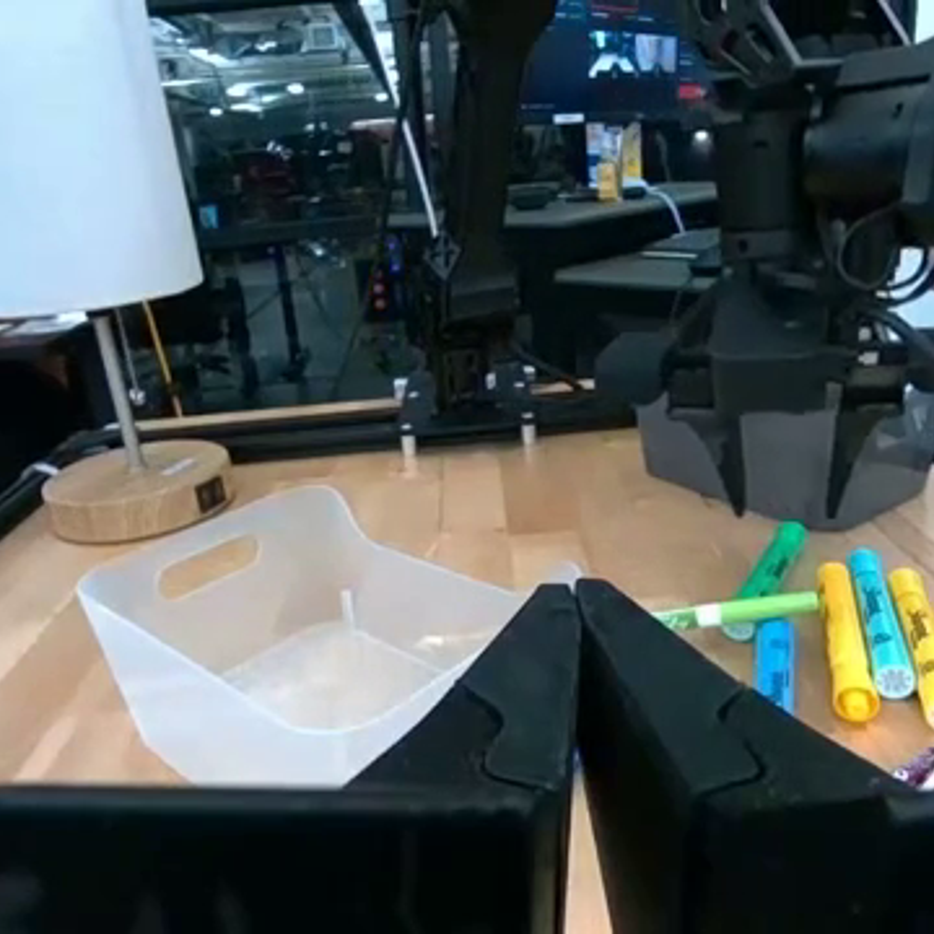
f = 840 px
Query: Is the green marker seen at [743, 610] to the right of the teal marker seen at [888, 647] or to the left of it, in the image?
Result: left
Query: Retreating from the teal marker seen at [888, 647]: gripper down or up in the image?
Result: up
